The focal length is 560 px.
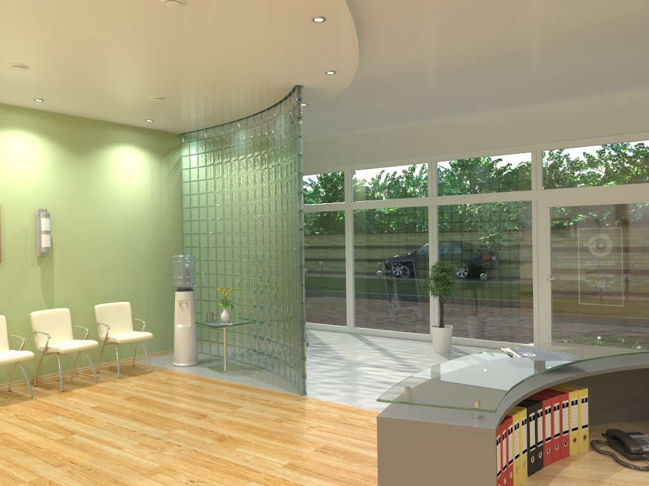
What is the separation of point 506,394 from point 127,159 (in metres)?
7.07

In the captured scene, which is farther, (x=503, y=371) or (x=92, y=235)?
(x=92, y=235)

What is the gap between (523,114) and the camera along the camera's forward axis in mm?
8039

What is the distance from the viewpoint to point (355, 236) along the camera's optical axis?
32.7 ft

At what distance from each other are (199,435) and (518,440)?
133 inches

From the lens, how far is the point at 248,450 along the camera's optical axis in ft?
14.8

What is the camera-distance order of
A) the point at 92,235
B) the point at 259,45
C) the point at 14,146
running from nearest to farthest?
1. the point at 259,45
2. the point at 14,146
3. the point at 92,235

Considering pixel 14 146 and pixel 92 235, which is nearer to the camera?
pixel 14 146

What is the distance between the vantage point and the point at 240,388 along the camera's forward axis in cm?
640

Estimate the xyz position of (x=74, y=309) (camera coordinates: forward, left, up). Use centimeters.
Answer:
(729, 325, -87)

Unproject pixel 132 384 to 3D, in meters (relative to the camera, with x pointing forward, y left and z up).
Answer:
(6.68, 2.28, -1.68)

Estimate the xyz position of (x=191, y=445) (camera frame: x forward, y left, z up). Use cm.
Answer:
(464, 110, -168)

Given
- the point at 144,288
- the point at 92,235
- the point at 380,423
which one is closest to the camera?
the point at 380,423

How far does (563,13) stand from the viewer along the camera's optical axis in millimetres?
4582

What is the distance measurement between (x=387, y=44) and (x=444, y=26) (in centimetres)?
61

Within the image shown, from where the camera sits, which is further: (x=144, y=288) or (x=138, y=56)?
(x=144, y=288)

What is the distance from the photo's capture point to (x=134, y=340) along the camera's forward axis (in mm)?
7100

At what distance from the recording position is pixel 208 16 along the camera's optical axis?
4.14 meters

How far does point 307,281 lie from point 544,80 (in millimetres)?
5653

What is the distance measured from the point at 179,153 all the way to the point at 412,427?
7.50m

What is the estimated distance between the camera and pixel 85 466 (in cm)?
425

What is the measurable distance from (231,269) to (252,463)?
397 centimetres

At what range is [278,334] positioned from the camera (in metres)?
6.96
